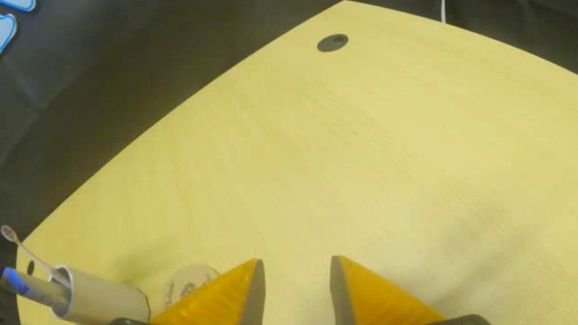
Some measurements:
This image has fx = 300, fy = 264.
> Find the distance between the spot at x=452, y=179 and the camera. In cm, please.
23.8 centimetres
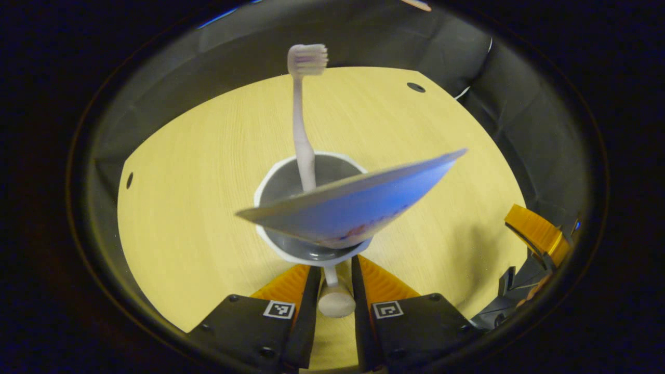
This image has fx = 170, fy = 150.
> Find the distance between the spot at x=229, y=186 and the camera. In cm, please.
21.5 centimetres
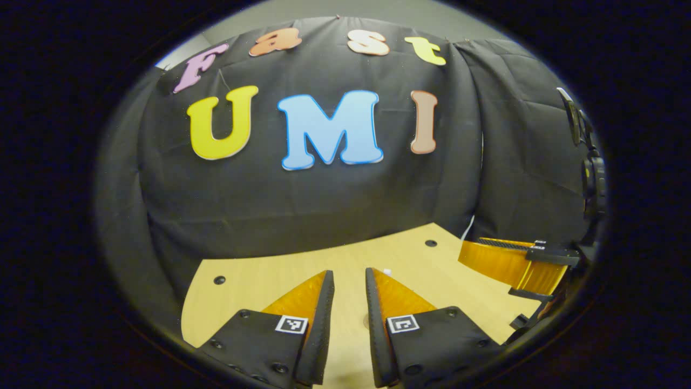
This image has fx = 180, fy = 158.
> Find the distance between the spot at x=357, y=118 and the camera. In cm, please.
64.4 centimetres
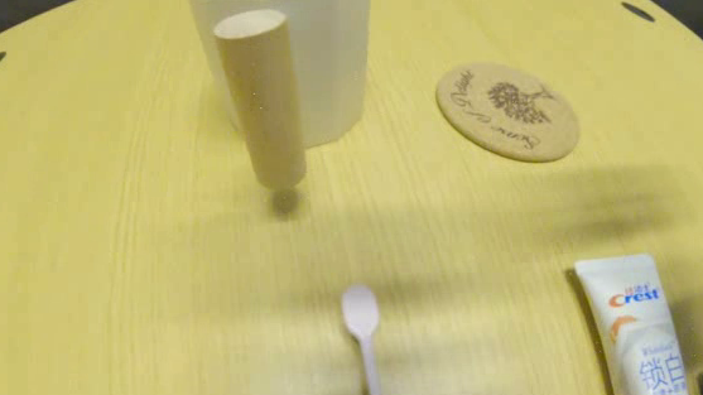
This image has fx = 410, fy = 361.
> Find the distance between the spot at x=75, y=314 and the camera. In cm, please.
17.0 centimetres
